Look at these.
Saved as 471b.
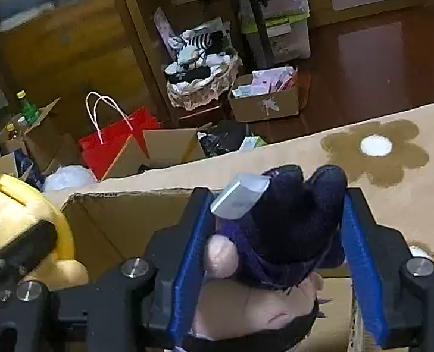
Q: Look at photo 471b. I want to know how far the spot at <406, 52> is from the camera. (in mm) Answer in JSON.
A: {"result_mm": 1380}
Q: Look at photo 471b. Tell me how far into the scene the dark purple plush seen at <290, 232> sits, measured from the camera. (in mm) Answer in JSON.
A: {"result_mm": 108}
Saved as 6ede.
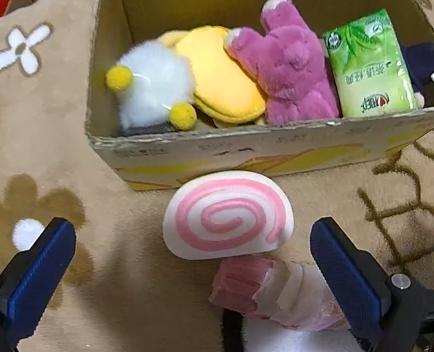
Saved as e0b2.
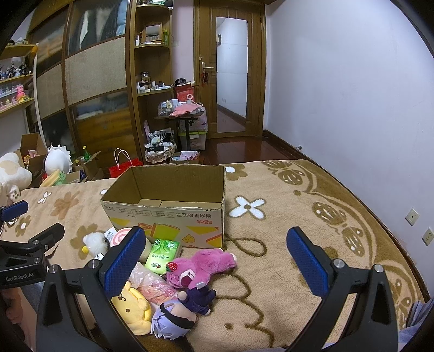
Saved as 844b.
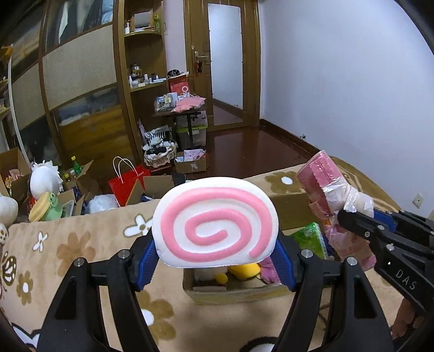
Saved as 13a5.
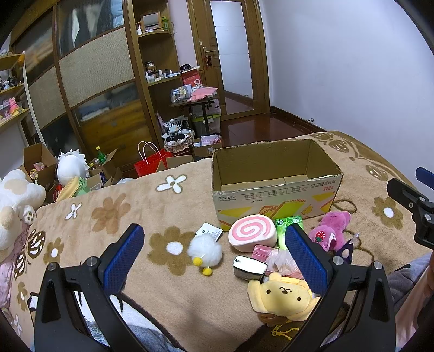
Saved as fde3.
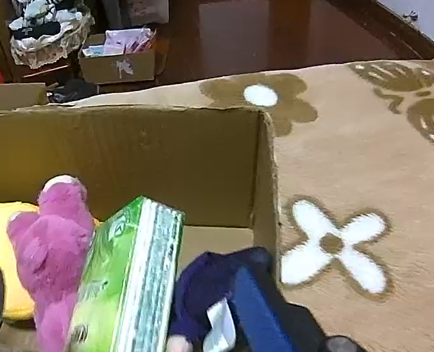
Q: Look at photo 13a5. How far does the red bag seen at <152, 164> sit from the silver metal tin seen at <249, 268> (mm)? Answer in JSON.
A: {"result_mm": 830}
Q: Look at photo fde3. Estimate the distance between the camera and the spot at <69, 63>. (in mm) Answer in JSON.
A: {"result_mm": 1152}
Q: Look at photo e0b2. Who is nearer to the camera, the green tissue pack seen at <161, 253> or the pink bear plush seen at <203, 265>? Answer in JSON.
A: {"result": "pink bear plush"}
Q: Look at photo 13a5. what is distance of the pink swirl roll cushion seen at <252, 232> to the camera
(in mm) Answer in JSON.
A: {"result_mm": 256}
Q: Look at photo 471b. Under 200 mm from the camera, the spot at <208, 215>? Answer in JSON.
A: {"result": true}
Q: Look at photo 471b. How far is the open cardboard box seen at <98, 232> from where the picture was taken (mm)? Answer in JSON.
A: {"result_mm": 339}
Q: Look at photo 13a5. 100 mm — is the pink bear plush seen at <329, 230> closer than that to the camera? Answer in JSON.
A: {"result": false}
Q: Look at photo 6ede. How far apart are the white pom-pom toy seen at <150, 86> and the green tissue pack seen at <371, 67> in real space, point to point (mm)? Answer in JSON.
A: {"result_mm": 139}
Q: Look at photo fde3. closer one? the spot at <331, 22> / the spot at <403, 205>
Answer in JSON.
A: {"result": "spot at <403, 205>"}
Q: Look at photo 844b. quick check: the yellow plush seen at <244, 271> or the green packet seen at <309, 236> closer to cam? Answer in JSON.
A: {"result": "green packet"}
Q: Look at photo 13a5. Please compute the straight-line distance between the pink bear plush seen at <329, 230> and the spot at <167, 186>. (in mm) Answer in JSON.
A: {"result_mm": 418}
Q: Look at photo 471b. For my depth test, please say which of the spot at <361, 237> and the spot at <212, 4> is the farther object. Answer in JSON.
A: {"result": "spot at <212, 4>"}
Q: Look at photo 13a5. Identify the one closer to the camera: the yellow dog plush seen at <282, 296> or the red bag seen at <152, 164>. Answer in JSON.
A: {"result": "yellow dog plush"}
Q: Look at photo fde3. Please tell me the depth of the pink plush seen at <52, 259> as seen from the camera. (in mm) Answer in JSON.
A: {"result_mm": 185}
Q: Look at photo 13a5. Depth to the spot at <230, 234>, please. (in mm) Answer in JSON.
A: {"result_mm": 273}
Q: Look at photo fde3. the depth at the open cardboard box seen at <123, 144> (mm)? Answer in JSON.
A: {"result_mm": 235}
